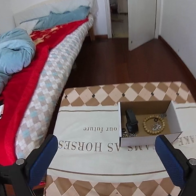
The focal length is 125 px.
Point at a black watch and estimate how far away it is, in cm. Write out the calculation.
Location: (131, 120)
Edges: (131, 109), (132, 133)
Span in the image = √((132 - 131)² + (133 - 109)²) = 24 px
True span ≈ 7.5 cm
Depth = focal length × true span / span in the image = 125 × 7.5 / 24 = 39.1 cm
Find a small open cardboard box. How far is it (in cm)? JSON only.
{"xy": [147, 141], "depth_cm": 32.8}
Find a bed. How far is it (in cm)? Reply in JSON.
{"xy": [23, 84], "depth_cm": 52.5}
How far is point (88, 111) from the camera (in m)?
0.45
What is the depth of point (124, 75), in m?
1.30
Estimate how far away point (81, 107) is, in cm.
47.0
